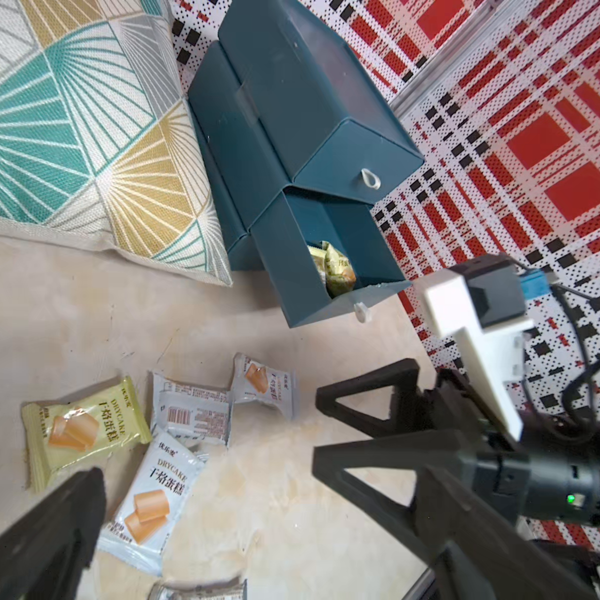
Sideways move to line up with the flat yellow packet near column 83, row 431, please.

Left 12.6 centimeters

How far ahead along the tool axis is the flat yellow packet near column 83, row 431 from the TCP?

11.4 centimeters

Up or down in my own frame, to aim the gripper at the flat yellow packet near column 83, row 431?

Down

